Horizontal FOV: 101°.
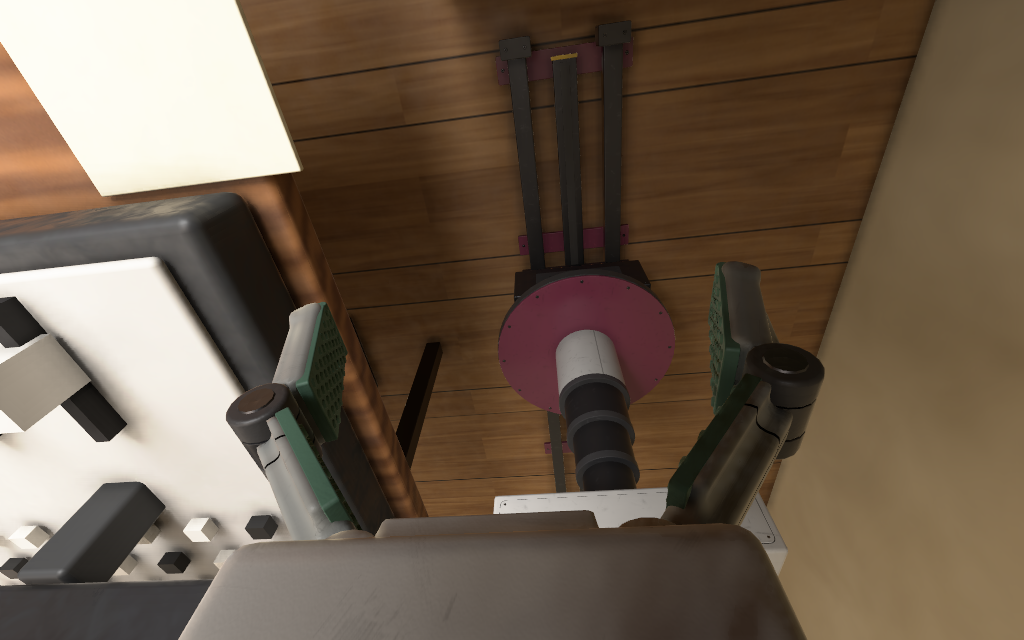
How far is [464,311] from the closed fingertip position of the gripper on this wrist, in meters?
1.24

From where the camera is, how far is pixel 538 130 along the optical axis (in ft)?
3.54

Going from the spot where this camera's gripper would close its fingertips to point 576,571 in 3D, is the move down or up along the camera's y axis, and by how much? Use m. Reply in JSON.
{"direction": "down", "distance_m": 0.035}

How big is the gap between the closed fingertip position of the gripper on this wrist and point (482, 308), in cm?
122.5

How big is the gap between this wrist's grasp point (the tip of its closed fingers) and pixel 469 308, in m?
1.23

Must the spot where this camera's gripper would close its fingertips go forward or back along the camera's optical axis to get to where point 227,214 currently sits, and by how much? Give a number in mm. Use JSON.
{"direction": "forward", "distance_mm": 249}

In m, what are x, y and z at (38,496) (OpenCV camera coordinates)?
(-0.638, 0.238, 0.570)

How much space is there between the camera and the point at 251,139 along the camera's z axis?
0.40m

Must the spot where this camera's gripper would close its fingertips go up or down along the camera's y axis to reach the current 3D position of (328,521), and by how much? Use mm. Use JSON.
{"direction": "down", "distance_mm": 44}

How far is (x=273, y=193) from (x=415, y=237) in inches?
32.23

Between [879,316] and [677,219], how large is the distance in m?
0.60

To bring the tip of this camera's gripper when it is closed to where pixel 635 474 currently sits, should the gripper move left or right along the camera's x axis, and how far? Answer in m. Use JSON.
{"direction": "right", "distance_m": 0.234}

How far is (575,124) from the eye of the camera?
1046 mm

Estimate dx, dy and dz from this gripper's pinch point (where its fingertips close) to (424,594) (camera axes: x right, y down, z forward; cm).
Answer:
(-1.3, 3.8, -10.5)

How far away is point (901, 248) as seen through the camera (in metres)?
1.06

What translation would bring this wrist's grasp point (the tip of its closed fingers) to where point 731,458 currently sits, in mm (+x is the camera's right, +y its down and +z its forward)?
(42, 31, -75)

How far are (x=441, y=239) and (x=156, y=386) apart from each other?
0.88 metres

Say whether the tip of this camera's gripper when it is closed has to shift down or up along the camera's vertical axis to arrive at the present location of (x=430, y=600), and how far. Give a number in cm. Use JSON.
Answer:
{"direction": "down", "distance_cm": 3.9}

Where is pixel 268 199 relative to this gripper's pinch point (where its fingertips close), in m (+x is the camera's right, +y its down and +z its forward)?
(-0.257, -0.122, 0.284)

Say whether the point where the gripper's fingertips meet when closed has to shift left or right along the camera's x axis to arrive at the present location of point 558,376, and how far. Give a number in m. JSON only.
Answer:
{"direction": "right", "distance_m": 0.114}
